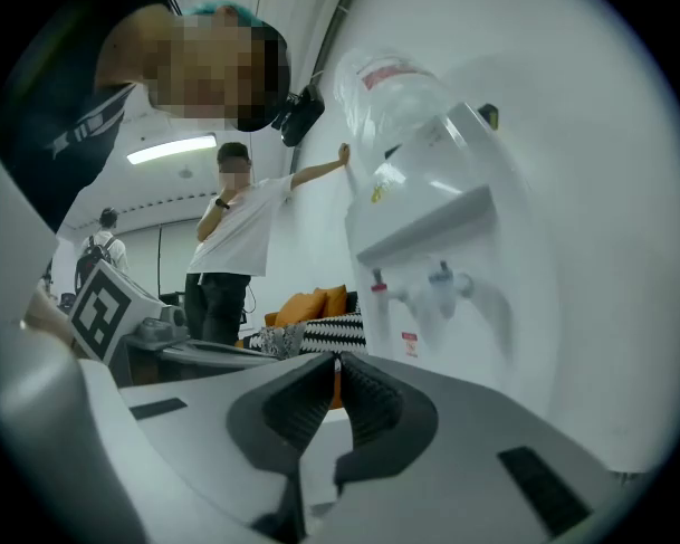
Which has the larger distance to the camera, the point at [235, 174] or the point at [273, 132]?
The point at [273, 132]

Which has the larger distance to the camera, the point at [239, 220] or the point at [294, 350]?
The point at [239, 220]

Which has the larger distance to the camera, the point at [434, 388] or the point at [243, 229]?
The point at [243, 229]

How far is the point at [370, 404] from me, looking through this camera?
~0.078 m

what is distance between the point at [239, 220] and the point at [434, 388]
~0.948 m

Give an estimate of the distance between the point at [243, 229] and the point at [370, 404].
~0.909 m

